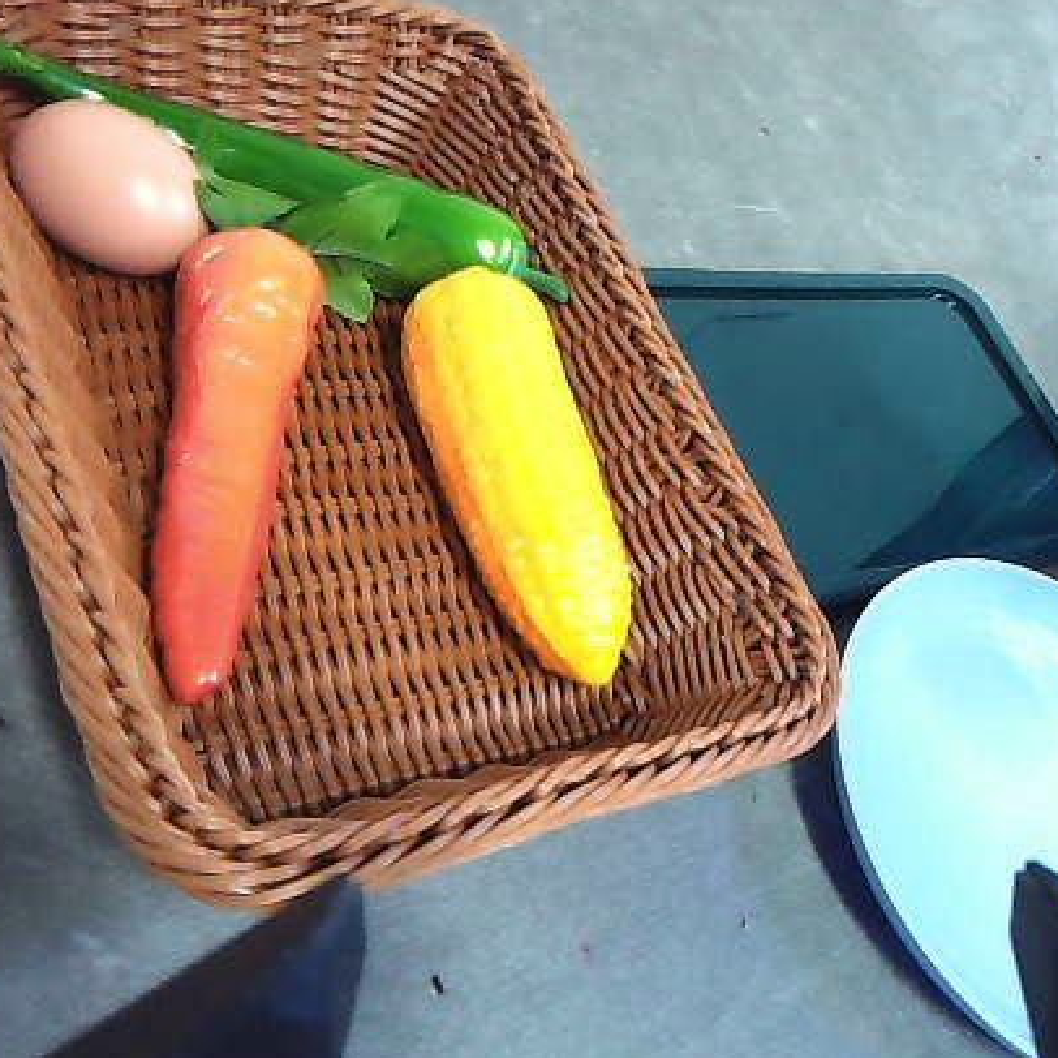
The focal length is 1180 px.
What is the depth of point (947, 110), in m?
0.737
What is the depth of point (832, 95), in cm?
68.1
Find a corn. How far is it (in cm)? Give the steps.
Position in the image: (491, 392)
Endpoints: (450, 274), (592, 683)
Apparent size = √((592 − 450)² + (683 − 274)²) = 433 px
Real size ≈ 13.7 cm
Distance from the camera = focal length × real size / apparent size = 1180 × 13.7 / 433 = 37.3 cm
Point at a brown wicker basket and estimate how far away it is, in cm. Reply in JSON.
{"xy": [386, 738], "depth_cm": 33.0}
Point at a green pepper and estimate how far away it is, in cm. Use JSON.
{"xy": [386, 235], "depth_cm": 38.7}
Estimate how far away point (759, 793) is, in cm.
39.3
